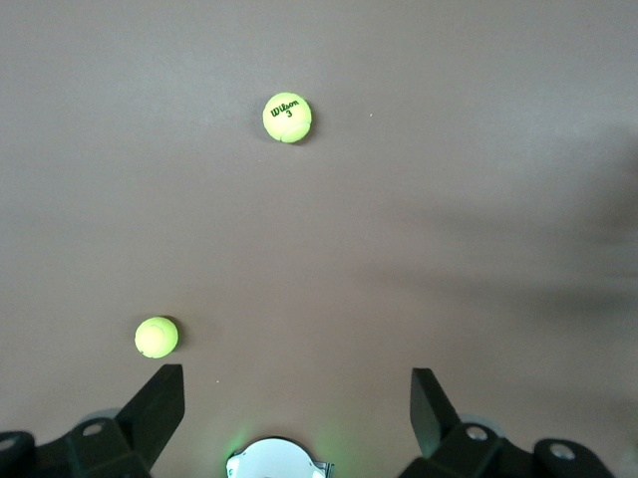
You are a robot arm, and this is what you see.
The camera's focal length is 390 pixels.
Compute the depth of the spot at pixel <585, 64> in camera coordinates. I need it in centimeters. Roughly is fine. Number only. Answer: 55
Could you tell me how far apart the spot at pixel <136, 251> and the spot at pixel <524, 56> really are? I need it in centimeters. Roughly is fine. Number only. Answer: 67
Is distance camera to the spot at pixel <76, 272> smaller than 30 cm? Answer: no
